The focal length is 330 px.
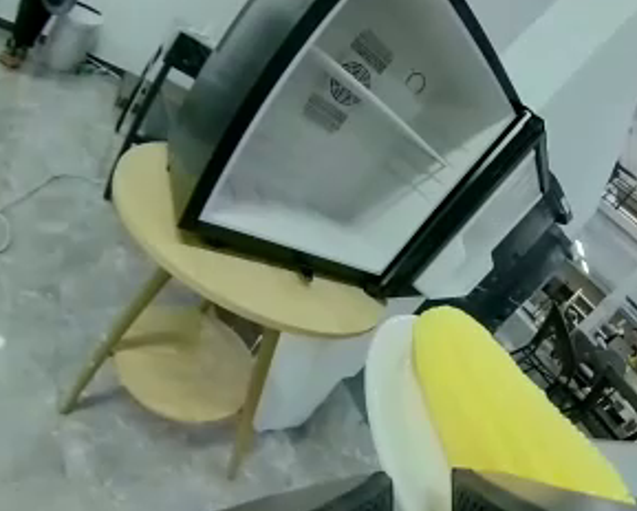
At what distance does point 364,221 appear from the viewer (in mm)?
752

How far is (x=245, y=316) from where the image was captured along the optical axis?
0.446 m

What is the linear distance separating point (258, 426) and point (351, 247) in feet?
2.536

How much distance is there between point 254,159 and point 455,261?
441 mm

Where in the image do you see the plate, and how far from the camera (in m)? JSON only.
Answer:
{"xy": [395, 410], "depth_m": 0.118}

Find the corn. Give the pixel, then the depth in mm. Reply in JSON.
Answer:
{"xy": [512, 415], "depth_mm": 101}

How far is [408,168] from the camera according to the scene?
2.260ft

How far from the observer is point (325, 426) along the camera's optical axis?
1.113 meters

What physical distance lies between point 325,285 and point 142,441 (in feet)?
2.403

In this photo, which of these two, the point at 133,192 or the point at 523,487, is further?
the point at 133,192

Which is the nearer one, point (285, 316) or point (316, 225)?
point (285, 316)

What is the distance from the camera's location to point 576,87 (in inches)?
25.10

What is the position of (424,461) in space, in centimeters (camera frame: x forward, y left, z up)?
(10.4, -3.6, -7.7)

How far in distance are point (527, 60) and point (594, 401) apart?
2.082m

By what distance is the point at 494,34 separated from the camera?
74.9 centimetres

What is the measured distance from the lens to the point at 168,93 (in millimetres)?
1835

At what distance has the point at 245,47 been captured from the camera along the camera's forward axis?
45.8cm

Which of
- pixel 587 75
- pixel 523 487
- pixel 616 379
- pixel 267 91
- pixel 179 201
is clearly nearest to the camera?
pixel 523 487

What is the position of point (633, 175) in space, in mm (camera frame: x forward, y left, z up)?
(4297, -5467, 1759)
